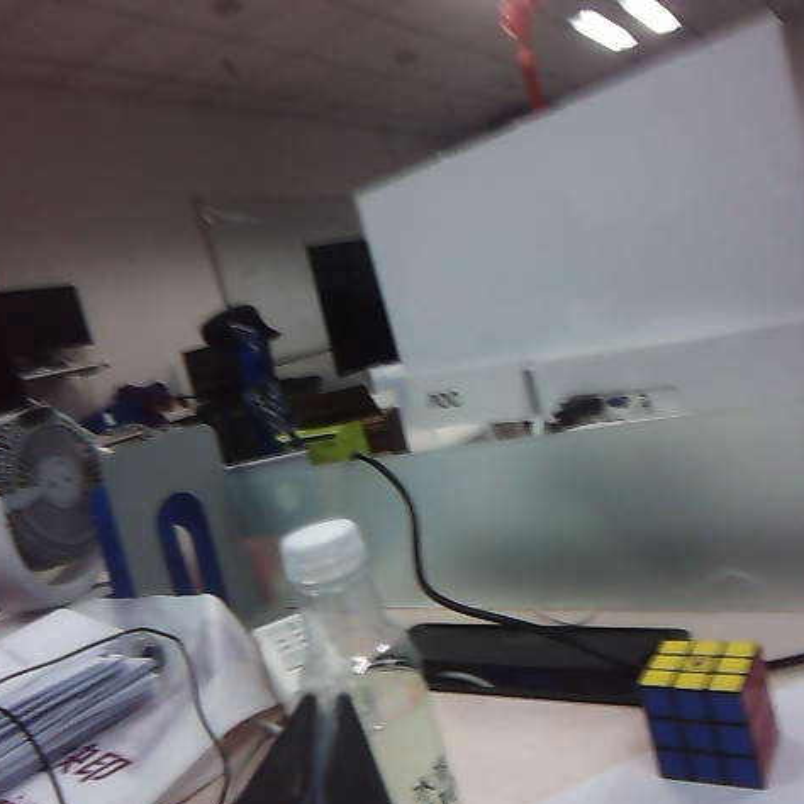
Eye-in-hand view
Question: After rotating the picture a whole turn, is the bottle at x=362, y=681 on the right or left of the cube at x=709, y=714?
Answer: left

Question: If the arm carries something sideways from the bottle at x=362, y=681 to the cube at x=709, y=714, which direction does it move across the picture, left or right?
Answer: right

